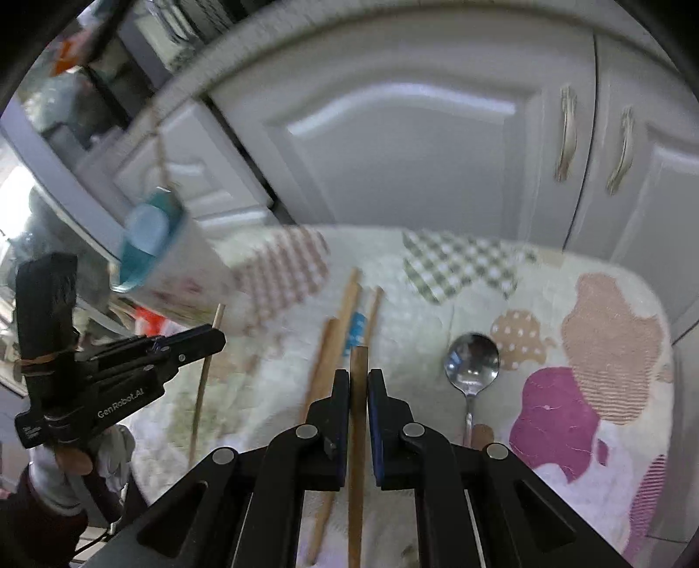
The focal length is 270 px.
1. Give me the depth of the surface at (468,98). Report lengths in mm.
179mm
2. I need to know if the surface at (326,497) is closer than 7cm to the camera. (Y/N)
N
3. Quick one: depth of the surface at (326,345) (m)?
0.222m
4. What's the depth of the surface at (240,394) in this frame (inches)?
9.0in
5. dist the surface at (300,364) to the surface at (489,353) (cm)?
15.1cm
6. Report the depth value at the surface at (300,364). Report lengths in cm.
22.4cm
